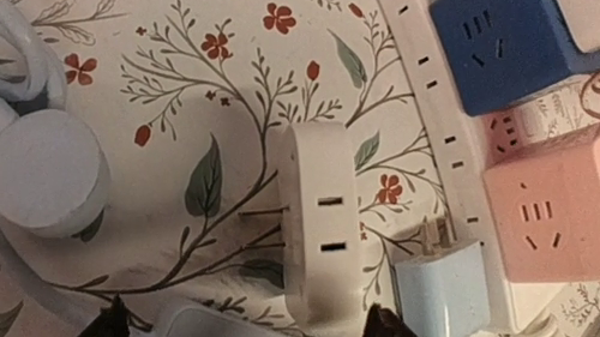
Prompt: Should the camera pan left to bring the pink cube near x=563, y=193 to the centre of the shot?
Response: no

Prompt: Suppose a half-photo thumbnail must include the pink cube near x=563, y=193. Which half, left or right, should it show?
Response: right

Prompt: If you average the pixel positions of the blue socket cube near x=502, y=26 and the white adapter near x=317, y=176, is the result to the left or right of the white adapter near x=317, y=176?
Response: right

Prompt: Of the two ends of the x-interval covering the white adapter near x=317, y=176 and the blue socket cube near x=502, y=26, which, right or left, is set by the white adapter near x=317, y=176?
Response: left

